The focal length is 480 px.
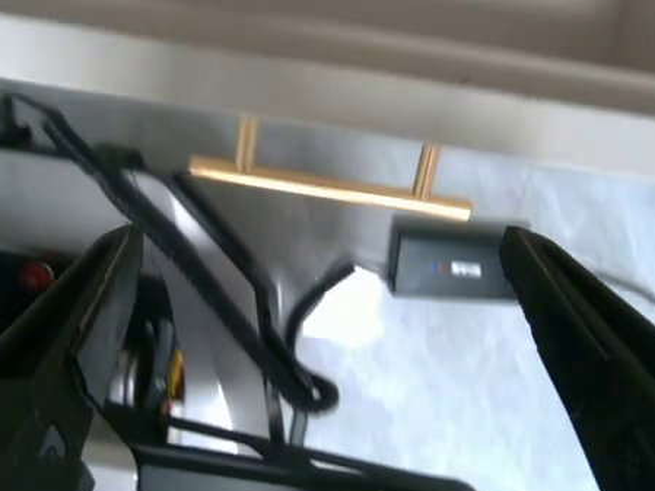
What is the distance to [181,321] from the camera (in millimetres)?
482

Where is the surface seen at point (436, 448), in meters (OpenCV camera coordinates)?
(0.193, 0.364, 0.866)

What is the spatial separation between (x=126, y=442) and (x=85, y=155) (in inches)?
10.70

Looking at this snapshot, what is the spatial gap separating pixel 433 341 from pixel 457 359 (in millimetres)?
53

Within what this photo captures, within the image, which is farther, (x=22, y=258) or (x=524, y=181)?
(x=524, y=181)

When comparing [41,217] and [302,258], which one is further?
[302,258]

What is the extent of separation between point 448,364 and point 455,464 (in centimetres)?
21.5

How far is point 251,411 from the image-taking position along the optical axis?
51.9cm

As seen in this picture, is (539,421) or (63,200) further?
(539,421)

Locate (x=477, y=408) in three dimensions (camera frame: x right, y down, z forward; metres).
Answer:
(0.257, 0.283, 0.842)

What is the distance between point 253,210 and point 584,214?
0.51 metres

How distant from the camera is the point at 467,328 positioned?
78.9cm

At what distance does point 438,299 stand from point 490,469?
0.38 metres

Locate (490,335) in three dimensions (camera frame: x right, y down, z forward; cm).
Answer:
(26.3, 14.7, 79.5)

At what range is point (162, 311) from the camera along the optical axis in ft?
1.57

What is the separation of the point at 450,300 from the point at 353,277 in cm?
16.0

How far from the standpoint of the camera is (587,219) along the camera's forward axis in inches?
29.89

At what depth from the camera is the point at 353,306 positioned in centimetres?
76.9

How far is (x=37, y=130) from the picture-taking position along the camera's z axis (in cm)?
43.7

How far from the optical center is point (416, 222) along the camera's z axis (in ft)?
2.37

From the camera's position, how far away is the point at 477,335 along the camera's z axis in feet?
2.61
